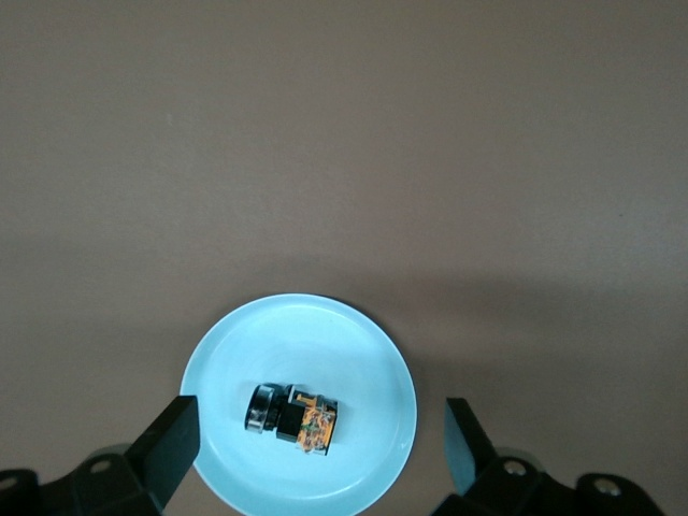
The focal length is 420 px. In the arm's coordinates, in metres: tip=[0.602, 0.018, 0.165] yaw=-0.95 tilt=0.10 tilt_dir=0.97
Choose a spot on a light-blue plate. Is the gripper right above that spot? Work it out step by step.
Light-blue plate: pixel (312, 343)
Where the gripper would land: (342, 341)
Offset right in the image ≈ -0.025 m
Offset up in the image ≈ -0.002 m
Image right, in the arm's axes = (cos(yaw), sin(yaw)) = (cos(-0.95), sin(-0.95)) = (0.582, -0.813)
Image up, in the arm's axes = (-sin(yaw), cos(yaw)) = (0.813, 0.582)
Move = offset right × image right + offset up × image up = -0.025 × (0.582, -0.813) + (-0.002) × (0.813, 0.582) = (-0.016, 0.019) m
Target = tip + move = (0.602, 0.018) + (-0.016, 0.019) = (0.586, 0.037) m
Distance to move = √((-0.016)² + 0.019²) = 0.025 m
Lined up (within 0.02 m)? 0.025 ≥ 0.02, so no
